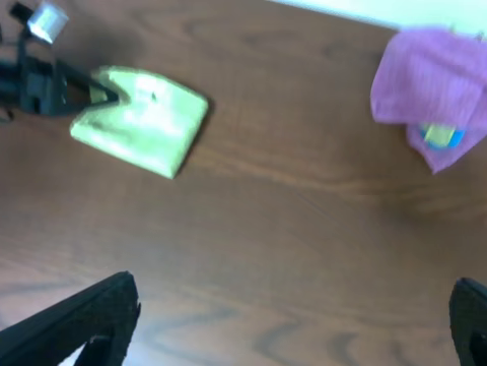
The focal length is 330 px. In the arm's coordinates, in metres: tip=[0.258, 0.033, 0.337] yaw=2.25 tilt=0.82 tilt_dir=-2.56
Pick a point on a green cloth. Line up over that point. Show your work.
Green cloth: at (144, 128)
Spot straight below the gripper: (264, 313)
Gap right in the image ~ -0.179 m
Gap up in the image ~ 0.238 m
Image right, in the arm's axes = (cos(yaw), sin(yaw)) = (cos(2.25), sin(2.25)) = (-0.628, 0.778)
Image up, in the arm's axes = (-sin(yaw), cos(yaw)) = (-0.778, -0.628)
Move = gap right * image right + gap up * image up = -0.179 * (-0.628, 0.778) + 0.238 * (-0.778, -0.628) = (-0.073, -0.289) m
Target = tip + move = (0.258, 0.033) + (-0.073, -0.289) = (0.185, -0.256) m
Length of the move = sqrt((-0.073)**2 + (-0.289)**2) = 0.298 m
Lined up already (within 0.02 m)? 0.298 >= 0.02, so no
